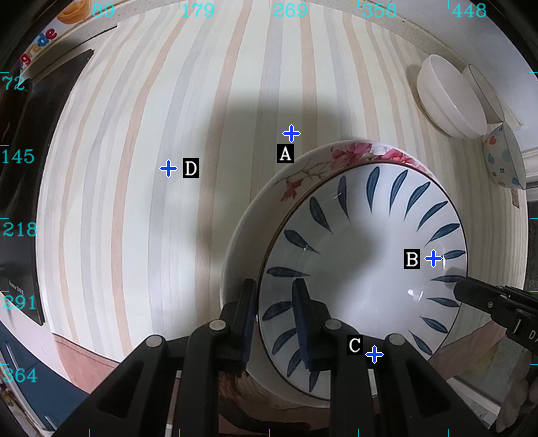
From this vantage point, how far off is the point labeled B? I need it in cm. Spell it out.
fourteen centimetres
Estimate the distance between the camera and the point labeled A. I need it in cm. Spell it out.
seventeen centimetres
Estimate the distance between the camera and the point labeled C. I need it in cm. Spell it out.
six centimetres
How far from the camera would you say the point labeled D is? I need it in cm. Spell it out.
sixteen centimetres
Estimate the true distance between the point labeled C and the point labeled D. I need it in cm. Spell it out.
eighteen centimetres
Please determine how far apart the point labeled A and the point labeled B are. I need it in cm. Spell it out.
seventeen centimetres
